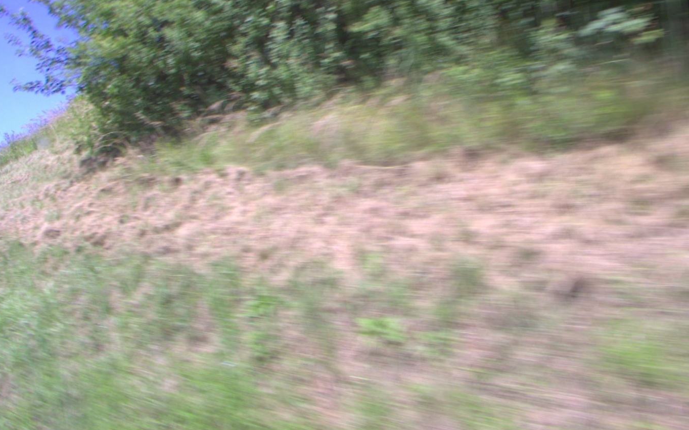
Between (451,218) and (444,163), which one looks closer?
(451,218)

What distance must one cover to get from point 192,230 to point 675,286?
3.56 meters

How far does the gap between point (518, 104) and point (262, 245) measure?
7.21ft

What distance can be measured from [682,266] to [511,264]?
799 mm

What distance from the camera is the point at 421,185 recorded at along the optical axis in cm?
374

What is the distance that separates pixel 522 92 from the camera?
3.86 m

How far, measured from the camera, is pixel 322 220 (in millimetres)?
3914

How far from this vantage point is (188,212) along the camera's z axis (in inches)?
191

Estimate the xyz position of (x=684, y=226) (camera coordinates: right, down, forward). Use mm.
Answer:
(1731, 56, 2519)

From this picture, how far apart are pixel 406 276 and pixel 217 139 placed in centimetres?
358

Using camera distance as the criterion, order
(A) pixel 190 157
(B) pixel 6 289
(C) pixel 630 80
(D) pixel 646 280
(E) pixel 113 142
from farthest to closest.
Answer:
(E) pixel 113 142 > (A) pixel 190 157 > (B) pixel 6 289 > (C) pixel 630 80 > (D) pixel 646 280

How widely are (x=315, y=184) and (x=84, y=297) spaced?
2.14m

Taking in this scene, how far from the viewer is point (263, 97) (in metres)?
6.00

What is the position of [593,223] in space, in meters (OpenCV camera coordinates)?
(1.39, 0.05, 2.77)

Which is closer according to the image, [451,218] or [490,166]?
[451,218]

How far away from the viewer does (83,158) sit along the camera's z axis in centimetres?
842

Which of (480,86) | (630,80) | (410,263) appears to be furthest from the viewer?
(480,86)

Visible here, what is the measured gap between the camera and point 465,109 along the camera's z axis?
4085 mm

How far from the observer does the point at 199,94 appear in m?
6.55

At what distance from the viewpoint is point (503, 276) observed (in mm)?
2695

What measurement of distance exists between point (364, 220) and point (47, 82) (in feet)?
18.9

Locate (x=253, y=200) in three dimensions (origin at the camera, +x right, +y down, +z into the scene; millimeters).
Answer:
(-826, -122, 4585)

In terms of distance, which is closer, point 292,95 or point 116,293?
point 116,293
